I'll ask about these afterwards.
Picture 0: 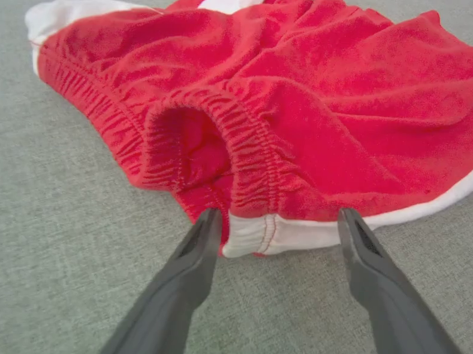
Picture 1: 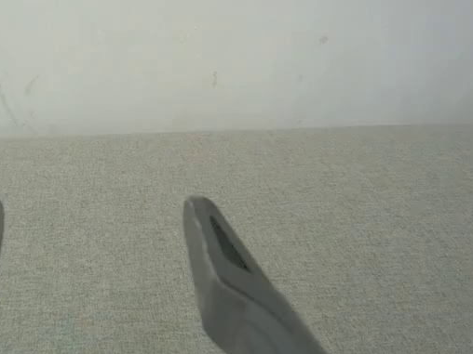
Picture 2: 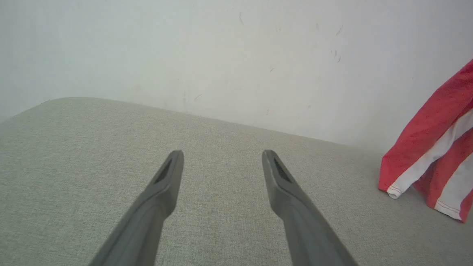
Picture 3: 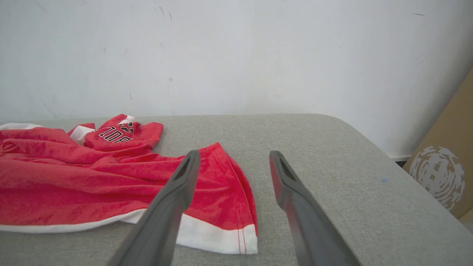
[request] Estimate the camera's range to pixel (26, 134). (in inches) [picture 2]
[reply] 11.2 inches
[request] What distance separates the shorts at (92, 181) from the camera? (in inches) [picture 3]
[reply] 7.4 inches
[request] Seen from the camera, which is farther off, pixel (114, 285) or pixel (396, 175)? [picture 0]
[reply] Pixel (396, 175)
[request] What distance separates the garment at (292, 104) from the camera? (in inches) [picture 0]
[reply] 5.8 inches
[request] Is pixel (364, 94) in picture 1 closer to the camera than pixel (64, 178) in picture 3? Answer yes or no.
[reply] No
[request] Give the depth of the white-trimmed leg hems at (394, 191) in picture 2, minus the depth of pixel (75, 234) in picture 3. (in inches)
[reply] 6.5 inches
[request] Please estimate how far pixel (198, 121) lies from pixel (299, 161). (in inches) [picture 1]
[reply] 9.2 inches
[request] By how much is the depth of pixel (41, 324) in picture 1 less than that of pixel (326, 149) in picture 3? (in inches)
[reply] 3.0 inches
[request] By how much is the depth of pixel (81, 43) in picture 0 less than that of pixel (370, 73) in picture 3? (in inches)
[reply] 13.2 inches
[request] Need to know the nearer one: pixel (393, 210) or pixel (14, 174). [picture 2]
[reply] Pixel (14, 174)
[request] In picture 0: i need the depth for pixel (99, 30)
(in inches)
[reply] 7.0 inches
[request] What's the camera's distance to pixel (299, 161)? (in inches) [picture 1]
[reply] 16.4 inches
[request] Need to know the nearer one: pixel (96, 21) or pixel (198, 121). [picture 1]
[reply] Pixel (96, 21)
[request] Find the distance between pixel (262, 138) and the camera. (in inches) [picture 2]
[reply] 17.3 inches
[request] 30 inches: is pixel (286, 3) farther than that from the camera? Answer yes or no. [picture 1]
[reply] No
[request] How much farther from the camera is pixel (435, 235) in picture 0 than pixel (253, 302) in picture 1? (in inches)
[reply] 2.5 inches
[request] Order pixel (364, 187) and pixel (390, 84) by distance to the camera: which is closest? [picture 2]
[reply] Pixel (364, 187)
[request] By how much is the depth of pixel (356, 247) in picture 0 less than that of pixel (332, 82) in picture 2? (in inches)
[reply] 20.8 inches
